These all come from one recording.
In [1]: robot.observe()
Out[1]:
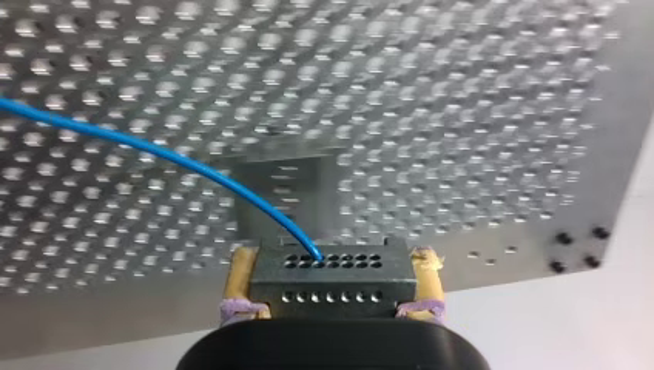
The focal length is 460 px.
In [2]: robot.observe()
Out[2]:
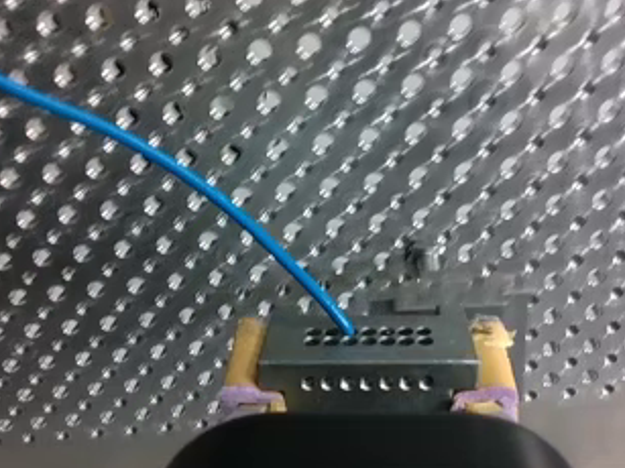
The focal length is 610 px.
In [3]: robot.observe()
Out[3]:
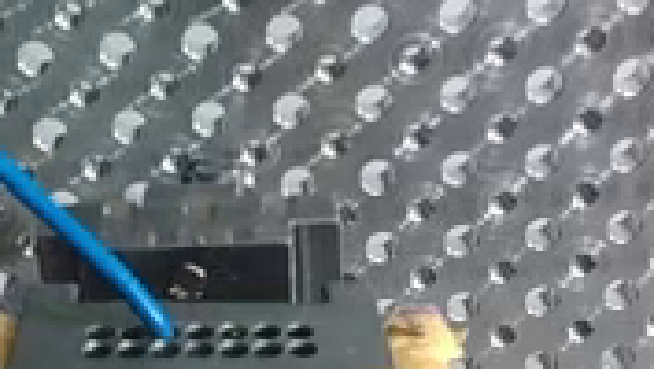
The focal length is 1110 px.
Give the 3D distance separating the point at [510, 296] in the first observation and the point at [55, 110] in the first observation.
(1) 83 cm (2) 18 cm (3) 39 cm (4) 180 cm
(3) 39 cm

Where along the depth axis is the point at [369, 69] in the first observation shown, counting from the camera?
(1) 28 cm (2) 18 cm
(1) 28 cm

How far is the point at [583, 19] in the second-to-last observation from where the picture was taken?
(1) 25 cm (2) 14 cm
(1) 25 cm

